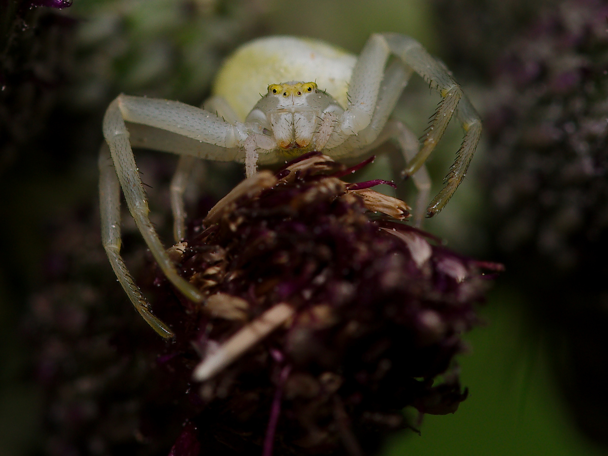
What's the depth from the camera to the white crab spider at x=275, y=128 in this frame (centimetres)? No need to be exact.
~3 cm
